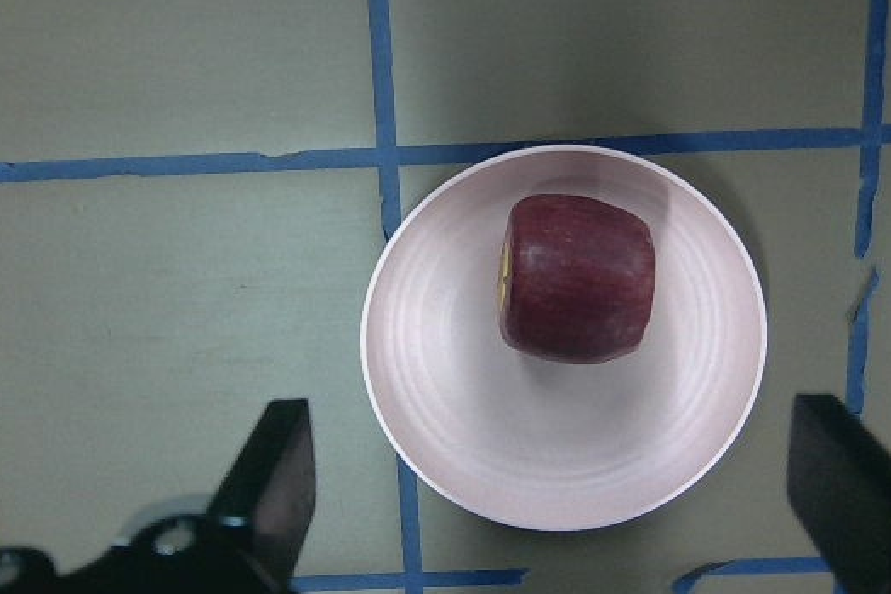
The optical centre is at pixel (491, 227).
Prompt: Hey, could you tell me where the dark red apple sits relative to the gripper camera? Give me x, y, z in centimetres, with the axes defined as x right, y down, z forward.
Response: [3.5, 1.4, 32.8]

